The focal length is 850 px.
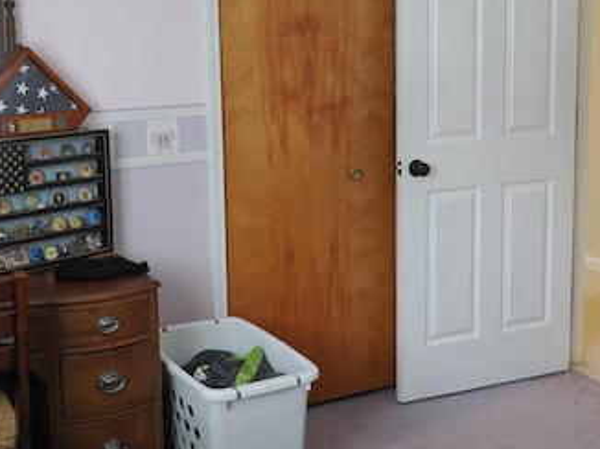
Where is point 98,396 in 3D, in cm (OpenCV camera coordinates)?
(-57, 48, 238)

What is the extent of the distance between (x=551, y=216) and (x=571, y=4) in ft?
2.77

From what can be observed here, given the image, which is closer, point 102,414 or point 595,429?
point 102,414

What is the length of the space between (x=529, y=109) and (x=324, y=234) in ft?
3.12

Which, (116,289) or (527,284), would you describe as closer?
(116,289)

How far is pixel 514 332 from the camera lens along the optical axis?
140 inches

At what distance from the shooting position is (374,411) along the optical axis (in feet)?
10.9

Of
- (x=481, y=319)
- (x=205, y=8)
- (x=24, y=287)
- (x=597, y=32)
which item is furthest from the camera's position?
(x=597, y=32)

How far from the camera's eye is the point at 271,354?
9.31ft

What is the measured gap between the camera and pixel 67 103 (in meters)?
2.54

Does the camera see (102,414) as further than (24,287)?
Yes

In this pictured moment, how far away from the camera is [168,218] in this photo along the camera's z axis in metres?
2.94

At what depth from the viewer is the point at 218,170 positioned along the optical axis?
2974 millimetres

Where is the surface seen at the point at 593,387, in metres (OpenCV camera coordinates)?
(1.15, 0.64, 3.60)

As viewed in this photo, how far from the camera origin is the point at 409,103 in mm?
3152

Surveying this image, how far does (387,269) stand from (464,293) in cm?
31

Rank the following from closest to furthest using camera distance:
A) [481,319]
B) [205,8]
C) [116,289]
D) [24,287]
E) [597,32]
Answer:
[24,287] → [116,289] → [205,8] → [481,319] → [597,32]

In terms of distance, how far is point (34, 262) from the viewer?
2.51 metres

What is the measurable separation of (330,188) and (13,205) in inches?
48.5

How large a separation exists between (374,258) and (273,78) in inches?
33.2

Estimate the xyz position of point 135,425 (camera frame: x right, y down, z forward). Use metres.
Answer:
(-0.48, 0.58, 2.46)

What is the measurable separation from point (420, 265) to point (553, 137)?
0.76 m

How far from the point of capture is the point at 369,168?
10.8 feet
